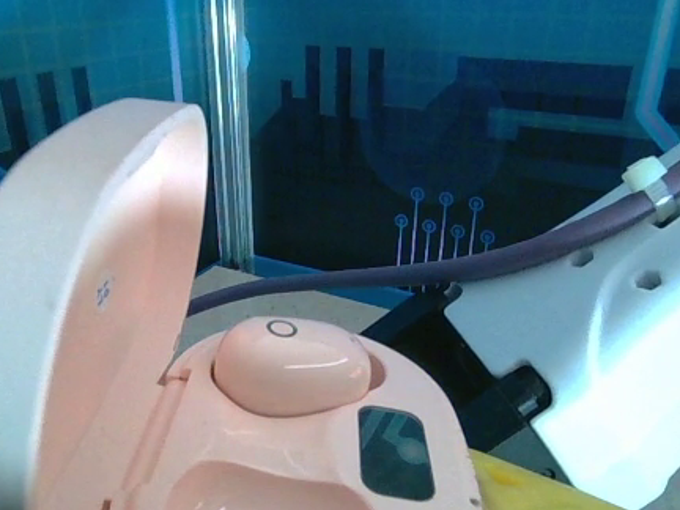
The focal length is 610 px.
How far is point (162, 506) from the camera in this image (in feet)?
0.192

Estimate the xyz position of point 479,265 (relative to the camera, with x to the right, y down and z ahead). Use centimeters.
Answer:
(3.9, 0.3, 17.5)

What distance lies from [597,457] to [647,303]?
3.7 cm

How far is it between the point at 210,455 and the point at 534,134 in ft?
2.201

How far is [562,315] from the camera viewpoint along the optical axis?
150 mm

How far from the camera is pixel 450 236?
0.768m

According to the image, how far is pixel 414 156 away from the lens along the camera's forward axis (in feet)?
2.464

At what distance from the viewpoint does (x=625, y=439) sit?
14.3 cm

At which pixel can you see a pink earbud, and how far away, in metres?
[290,364], 0.077 metres

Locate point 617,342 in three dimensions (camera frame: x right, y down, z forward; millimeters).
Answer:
(62, 19, 141)

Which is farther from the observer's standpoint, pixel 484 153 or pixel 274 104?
pixel 274 104

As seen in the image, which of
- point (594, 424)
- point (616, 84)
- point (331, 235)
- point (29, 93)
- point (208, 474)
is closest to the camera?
point (208, 474)

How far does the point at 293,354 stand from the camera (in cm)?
7.8

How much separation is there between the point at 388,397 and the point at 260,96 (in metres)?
0.782

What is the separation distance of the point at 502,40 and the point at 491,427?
0.600 m

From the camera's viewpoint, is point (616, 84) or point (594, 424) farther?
point (616, 84)

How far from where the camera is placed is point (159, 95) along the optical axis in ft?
2.409

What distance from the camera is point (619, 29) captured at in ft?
2.000
